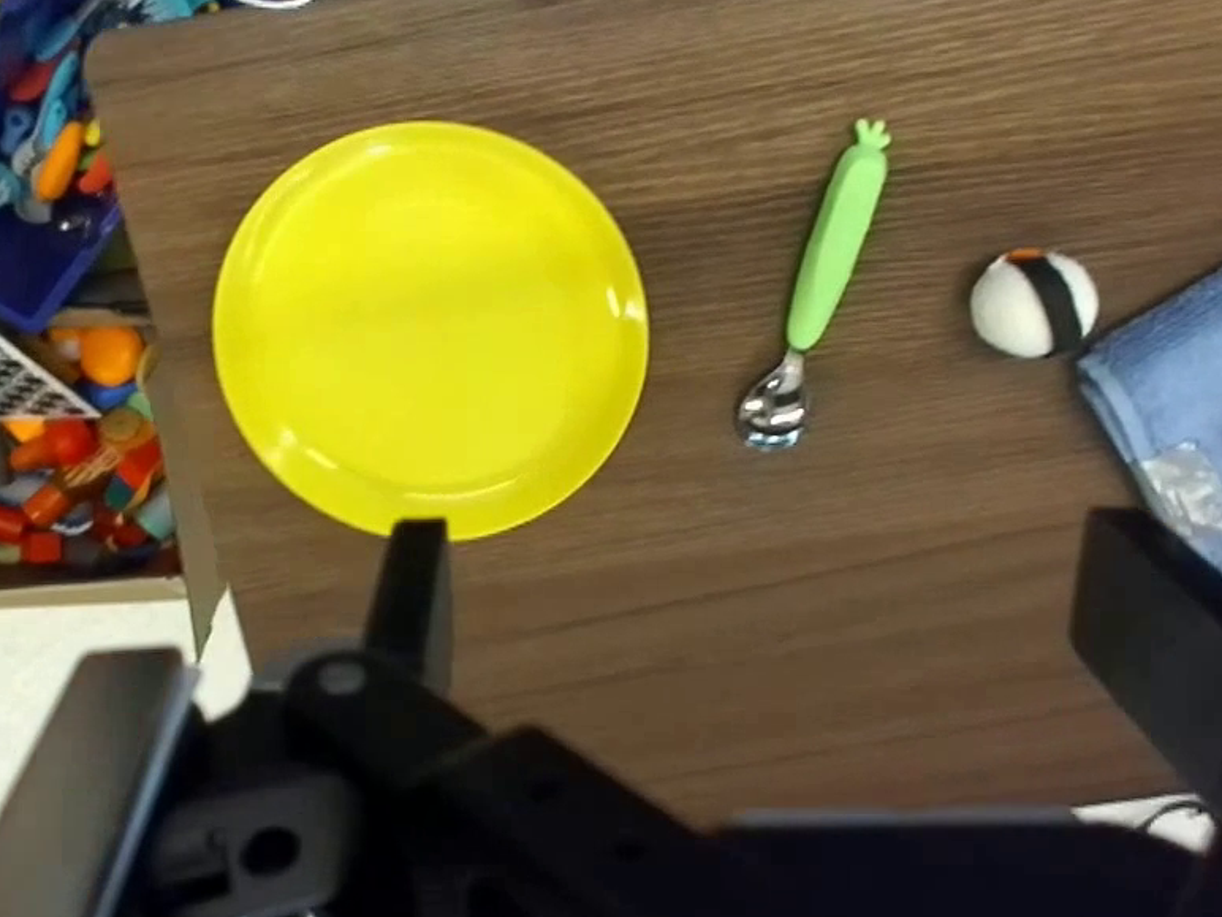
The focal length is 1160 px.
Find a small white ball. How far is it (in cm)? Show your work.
Position in the image: (1036, 303)
Edge pixels: (1033, 249), (1033, 358)
Apparent size = 358 - 249 = 109 px
Physical size: about 4.6 cm
Depth = focal length * physical size / apparent size = 1160 * 4.6 / 109 = 49.0 cm
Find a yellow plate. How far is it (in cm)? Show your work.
Position in the image: (429, 325)
Edge pixels: (212, 331), (648, 331)
Apparent size = 648 - 212 = 436 px
Physical size: about 18.8 cm
Depth = focal length * physical size / apparent size = 1160 * 18.8 / 436 = 50.0 cm
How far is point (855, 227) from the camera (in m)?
0.484
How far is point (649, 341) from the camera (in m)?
0.512
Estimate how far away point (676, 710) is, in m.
0.578
